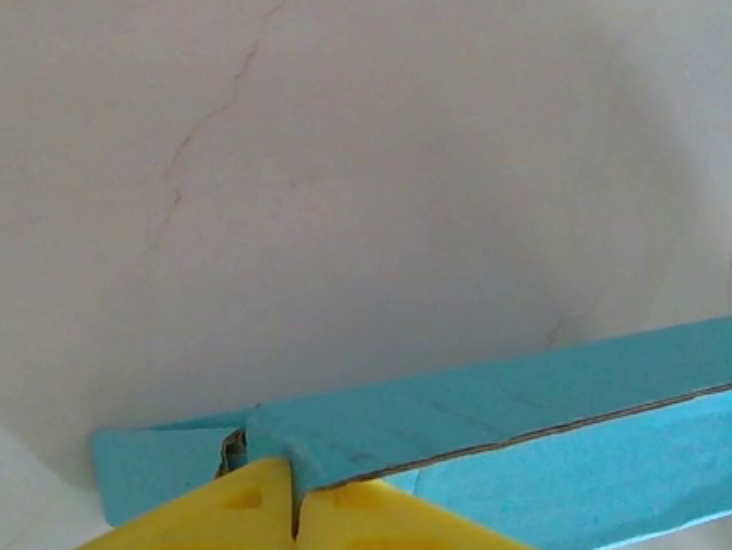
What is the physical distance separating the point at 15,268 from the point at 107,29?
3.48 inches

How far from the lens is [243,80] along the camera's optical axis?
0.255 meters

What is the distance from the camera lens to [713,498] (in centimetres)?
15.4

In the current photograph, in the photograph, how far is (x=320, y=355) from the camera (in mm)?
254

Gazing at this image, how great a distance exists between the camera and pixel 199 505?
7.8 cm

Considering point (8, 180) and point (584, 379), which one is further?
point (8, 180)

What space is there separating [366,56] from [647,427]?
0.189 metres

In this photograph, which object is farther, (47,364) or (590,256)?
(590,256)

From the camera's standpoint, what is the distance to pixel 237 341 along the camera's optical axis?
24.0 centimetres

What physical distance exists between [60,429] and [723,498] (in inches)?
6.83

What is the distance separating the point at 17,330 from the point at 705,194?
319mm

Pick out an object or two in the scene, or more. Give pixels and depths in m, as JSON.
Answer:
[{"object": "paper box", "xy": [610, 436], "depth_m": 0.137}]

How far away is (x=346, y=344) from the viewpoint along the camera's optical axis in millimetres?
259

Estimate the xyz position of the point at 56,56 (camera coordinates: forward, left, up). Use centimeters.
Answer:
(22.3, 10.3, 7.3)

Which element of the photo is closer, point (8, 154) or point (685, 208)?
point (8, 154)

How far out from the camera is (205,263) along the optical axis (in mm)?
238

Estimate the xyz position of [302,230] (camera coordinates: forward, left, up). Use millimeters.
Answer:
(257, 23, 16)

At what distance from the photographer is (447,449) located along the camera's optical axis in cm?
10.9
